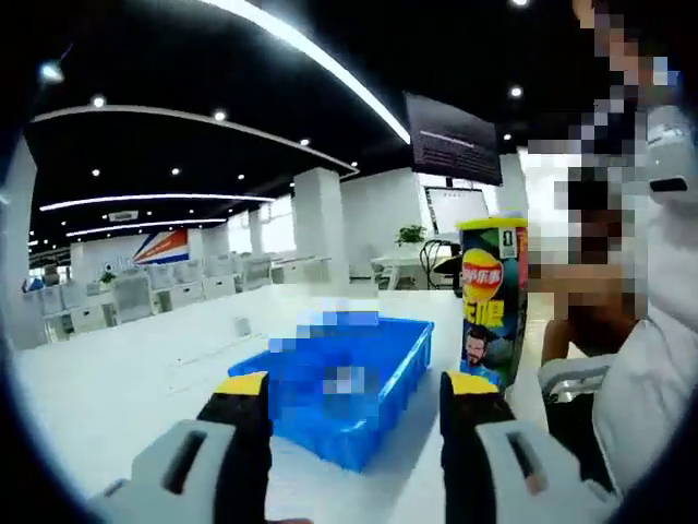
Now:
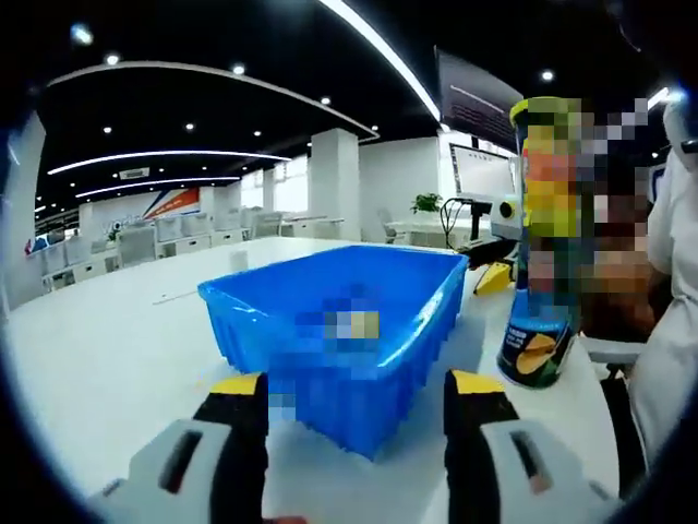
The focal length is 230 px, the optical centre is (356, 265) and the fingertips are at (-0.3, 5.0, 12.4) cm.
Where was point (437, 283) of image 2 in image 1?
[410, 345]
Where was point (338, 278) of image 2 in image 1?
[329, 350]
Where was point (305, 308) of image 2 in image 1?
[302, 377]
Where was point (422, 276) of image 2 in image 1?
[401, 338]
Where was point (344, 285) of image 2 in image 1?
[334, 355]
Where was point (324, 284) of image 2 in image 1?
[317, 356]
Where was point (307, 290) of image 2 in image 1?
[303, 362]
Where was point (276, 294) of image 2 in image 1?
[278, 366]
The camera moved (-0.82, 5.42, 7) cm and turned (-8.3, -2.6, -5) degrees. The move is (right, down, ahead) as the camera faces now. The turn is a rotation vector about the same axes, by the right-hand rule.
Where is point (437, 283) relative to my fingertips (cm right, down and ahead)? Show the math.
Match in image 1: (410, 345)
Lens distortion: too large to triangulate
Estimated depth ≈ 26.1 cm
Right of the camera ≈ 9.7 cm
Down from the camera ≈ 2.1 cm
From the fingertips = (right, down, depth) − fingertips = (9.7, 2.1, 26.1) − (-0.3, 5.0, 12.4) = (10.0, -2.9, 13.7) cm
Between the fingers? no
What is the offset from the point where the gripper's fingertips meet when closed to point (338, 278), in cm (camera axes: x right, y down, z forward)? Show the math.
Match in image 1: (329, 350)
Lens distortion: too large to triangulate
Estimated depth ≈ 29.9 cm
Right of the camera = (x − centre x) × depth / focal length = (338 − 356) × 29.9 / 230 = -2.3 cm
Down from the camera = (y − centre y) × depth / focal length = (278 − 265) × 29.9 / 230 = 1.7 cm
From the fingertips = (right, down, depth) − fingertips = (-2.3, 1.7, 29.9) − (-0.3, 5.0, 12.4) = (-2.0, -3.3, 17.5) cm
Between the fingers? no
